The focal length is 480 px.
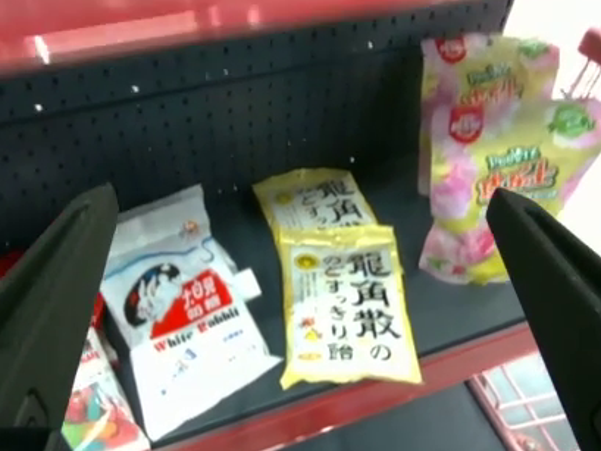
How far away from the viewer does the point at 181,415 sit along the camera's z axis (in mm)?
427

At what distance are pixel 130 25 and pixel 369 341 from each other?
0.39 meters

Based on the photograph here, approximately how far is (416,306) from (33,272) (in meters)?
0.48

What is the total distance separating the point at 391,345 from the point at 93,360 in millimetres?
278

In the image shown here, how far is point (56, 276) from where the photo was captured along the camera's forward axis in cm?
8.9

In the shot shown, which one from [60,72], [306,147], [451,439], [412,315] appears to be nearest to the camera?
[60,72]

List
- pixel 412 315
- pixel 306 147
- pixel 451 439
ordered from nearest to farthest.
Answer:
1. pixel 412 315
2. pixel 306 147
3. pixel 451 439

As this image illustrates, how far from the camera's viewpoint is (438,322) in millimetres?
516

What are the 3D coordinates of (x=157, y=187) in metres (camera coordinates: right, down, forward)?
(-0.172, -0.046, 0.572)

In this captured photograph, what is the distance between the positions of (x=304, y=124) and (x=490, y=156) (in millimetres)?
222

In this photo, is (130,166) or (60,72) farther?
(130,166)

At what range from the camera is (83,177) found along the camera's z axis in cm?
52.1

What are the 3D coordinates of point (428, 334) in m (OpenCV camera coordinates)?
(0.131, 0.113, 0.505)

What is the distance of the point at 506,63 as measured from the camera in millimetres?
569

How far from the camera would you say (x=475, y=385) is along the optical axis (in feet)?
2.80

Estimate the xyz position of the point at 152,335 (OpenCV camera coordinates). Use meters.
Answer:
(-0.138, 0.103, 0.440)

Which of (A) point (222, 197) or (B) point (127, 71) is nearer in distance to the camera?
(B) point (127, 71)

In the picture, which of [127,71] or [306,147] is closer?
[127,71]

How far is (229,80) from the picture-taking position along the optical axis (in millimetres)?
511

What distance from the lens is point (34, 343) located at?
7.7 cm

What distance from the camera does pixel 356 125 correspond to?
2.048ft

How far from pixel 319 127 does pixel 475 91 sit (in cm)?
18.5

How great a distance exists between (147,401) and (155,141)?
27.3 centimetres
